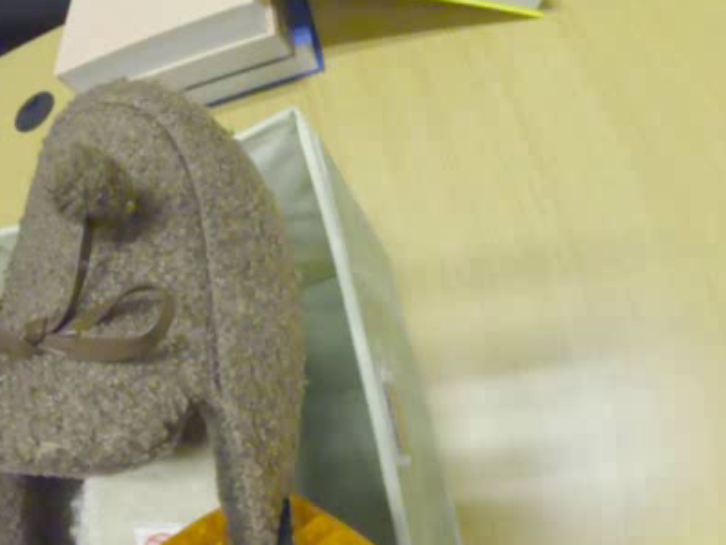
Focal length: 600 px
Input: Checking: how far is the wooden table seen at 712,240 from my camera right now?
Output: 0.344 m.
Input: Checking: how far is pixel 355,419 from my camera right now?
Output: 0.345 m.
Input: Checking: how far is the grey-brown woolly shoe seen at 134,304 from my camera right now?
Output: 0.131 m.
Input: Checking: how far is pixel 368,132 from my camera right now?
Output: 0.449 m.
